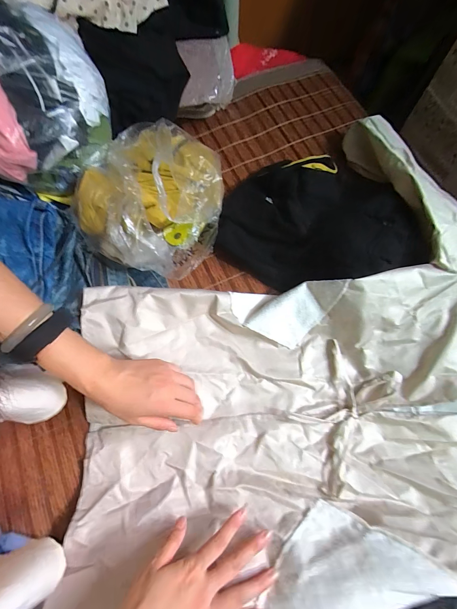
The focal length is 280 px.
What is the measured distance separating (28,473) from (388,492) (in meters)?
0.55

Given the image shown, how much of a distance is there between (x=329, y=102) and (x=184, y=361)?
0.67m

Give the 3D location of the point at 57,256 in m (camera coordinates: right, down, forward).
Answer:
(-0.306, -0.087, 0.500)

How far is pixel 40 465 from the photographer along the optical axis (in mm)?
453

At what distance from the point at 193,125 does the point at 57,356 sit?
595 millimetres

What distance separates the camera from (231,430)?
0.44m

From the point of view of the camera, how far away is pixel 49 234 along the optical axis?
452 mm

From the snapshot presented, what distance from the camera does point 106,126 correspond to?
0.54 metres

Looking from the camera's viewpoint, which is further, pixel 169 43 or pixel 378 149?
pixel 169 43

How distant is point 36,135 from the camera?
0.46 m

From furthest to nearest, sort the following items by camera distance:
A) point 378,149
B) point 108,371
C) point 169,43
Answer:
point 169,43 > point 378,149 > point 108,371

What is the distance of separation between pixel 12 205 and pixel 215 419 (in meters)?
0.46

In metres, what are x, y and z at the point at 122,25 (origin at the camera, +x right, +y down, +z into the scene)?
(-0.200, -0.528, 0.529)

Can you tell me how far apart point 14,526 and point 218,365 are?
38.5cm

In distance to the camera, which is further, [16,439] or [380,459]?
[16,439]

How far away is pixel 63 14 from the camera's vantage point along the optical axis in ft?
1.73

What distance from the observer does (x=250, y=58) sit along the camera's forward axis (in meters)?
0.70

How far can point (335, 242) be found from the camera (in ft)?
1.58

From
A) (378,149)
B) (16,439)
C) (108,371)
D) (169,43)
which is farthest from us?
(169,43)

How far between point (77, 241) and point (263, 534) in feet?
1.78

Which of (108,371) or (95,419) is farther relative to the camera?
(95,419)

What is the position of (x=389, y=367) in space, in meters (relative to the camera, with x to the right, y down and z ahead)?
(0.270, 0.105, 0.467)

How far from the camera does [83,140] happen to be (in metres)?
0.50
